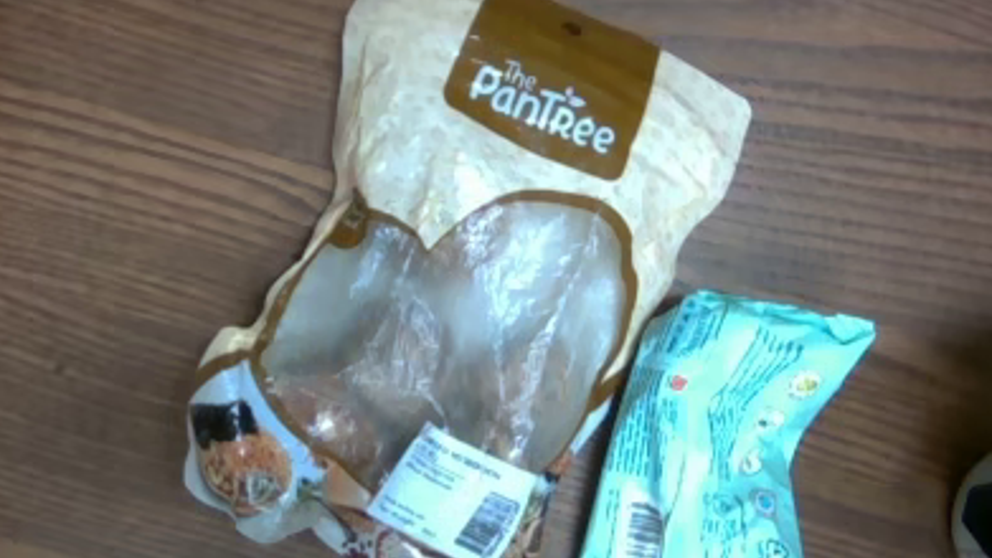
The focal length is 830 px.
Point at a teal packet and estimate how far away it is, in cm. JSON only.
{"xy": [747, 363], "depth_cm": 28.5}
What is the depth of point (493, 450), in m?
0.28
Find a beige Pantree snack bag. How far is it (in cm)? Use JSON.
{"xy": [397, 407], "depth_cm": 27.6}
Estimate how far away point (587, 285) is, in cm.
29.1
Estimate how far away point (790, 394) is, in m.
0.29
